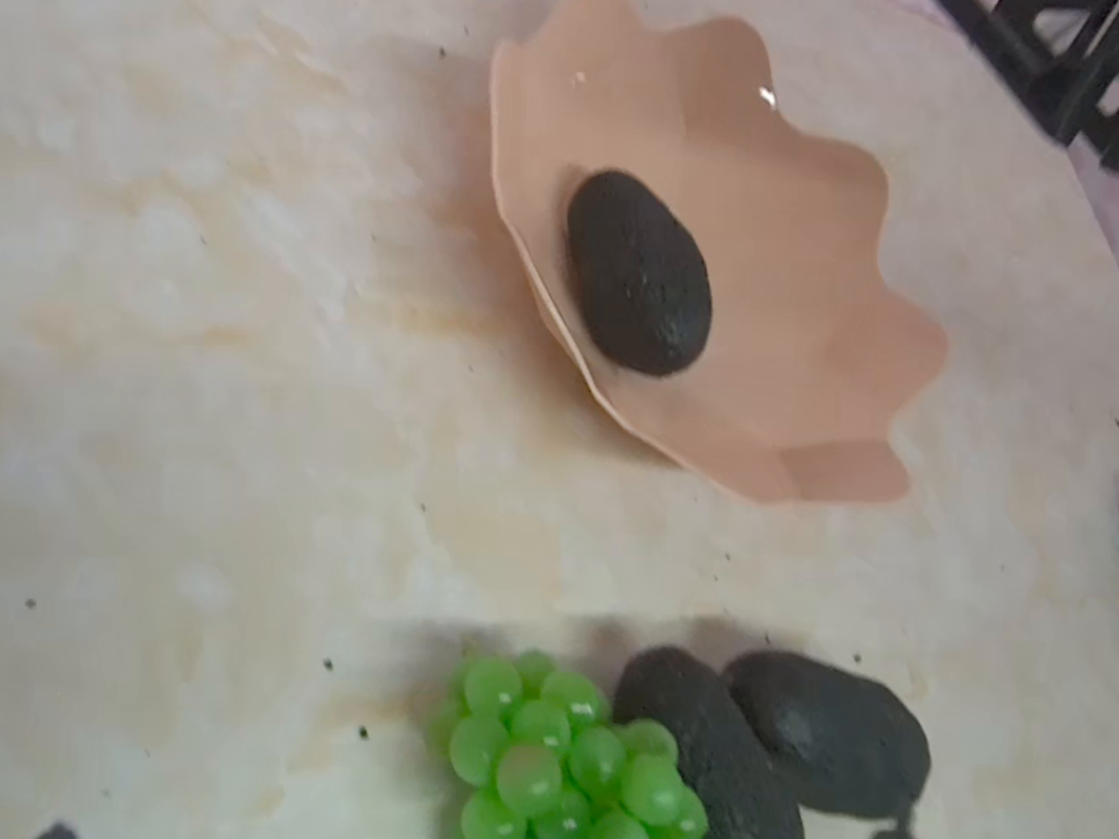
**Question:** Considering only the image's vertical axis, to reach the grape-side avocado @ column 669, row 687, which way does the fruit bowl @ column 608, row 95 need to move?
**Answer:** down

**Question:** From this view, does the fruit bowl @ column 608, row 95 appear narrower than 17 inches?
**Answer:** yes

